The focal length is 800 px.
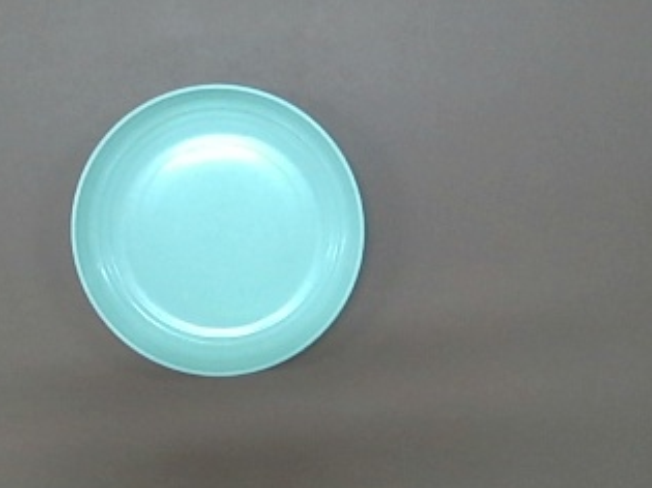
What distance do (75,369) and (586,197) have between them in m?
0.383

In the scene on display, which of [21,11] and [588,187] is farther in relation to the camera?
[588,187]

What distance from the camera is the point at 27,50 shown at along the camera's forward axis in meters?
0.542

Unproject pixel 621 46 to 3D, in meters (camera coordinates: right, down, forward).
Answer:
(0.203, -0.136, 0.571)

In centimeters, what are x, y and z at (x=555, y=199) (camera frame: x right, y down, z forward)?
(16.0, -3.1, 57.8)

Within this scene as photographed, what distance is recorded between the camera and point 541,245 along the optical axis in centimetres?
58.0

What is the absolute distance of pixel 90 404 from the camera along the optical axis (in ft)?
1.863

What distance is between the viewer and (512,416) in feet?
1.938

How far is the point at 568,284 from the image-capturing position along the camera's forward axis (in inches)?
23.01

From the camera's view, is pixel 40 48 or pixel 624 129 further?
pixel 624 129

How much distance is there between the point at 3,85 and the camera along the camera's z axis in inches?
21.37

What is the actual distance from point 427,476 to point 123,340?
24.2cm

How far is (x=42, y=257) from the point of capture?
0.556 m

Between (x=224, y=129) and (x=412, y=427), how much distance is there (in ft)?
0.828

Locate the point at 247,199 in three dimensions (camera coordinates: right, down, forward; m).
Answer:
(-0.055, -0.031, 0.555)

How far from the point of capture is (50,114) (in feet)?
1.795

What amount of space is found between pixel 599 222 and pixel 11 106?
0.421m

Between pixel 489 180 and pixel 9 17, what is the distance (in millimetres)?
353

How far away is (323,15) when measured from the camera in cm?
55.5

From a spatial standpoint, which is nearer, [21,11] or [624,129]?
[21,11]

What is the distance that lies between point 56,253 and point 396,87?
0.265 meters
